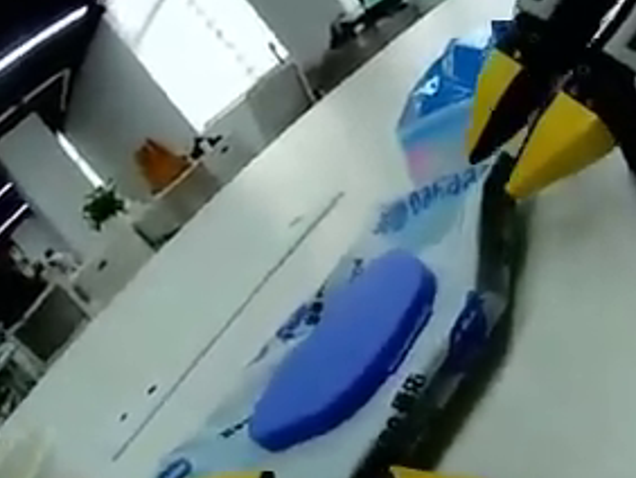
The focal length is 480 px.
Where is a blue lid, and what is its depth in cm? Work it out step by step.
Location: (352, 343)
Edge pixels: (273, 450), (418, 260)
Apparent size = √((418 − 273)² + (450 − 260)²) = 239 px
Physical size ≈ 9.9 cm
Distance = focal length × physical size / apparent size = 480 × 9.9 / 239 = 19.9 cm
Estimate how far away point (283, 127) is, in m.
2.44
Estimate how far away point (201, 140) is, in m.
3.49
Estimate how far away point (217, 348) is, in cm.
32.8
